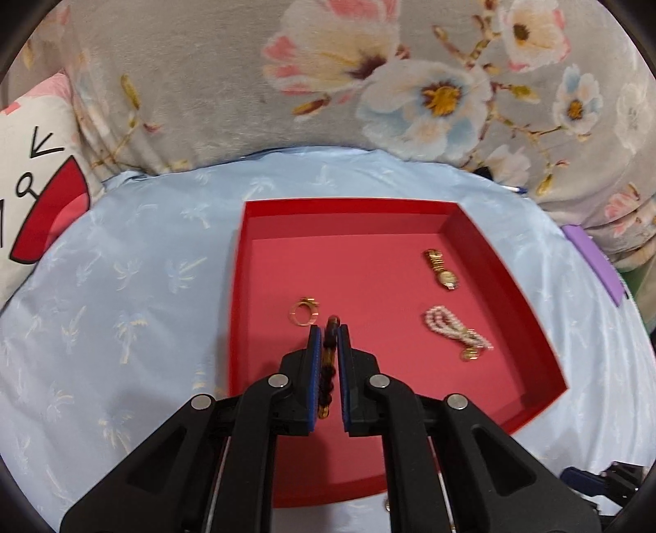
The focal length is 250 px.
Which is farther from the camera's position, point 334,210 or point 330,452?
point 334,210

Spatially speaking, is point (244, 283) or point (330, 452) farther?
point (244, 283)

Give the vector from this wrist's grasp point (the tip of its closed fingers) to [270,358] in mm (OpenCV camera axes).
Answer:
(-43, 34, 45)

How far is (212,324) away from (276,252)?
9.7 centimetres

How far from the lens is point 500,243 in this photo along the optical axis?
0.968ft

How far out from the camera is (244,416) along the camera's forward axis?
0.059 m

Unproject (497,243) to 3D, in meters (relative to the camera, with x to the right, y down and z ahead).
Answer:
(0.238, -0.032, 0.296)

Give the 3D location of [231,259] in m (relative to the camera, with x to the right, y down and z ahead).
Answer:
(-0.096, -0.006, 0.239)

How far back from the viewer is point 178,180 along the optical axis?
1.021 feet

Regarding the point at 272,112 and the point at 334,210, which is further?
the point at 272,112

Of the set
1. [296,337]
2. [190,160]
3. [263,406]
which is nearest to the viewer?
[263,406]

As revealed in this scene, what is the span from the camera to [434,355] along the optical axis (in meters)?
0.188

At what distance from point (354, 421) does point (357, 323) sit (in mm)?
141

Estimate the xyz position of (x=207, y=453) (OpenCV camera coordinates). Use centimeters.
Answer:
(-3.4, 5.3, 5.0)

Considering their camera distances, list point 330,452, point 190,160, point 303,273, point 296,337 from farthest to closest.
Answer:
point 190,160 > point 303,273 > point 296,337 > point 330,452

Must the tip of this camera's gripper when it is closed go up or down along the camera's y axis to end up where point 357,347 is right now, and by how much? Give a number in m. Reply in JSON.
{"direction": "down", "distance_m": 0.029}

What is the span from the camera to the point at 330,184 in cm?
31.0

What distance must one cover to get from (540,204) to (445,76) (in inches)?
14.37

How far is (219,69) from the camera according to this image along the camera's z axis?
0.789 ft

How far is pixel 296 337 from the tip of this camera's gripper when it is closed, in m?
0.068

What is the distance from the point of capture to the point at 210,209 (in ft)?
0.924

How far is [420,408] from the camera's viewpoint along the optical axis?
0.063 m

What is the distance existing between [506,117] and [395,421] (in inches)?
18.93

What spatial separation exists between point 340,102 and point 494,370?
0.381m

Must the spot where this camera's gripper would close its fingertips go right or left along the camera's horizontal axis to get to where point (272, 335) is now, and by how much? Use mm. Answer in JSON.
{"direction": "left", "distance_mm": 44}

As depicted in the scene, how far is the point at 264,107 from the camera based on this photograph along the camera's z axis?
306mm

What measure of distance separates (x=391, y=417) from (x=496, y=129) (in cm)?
47.8
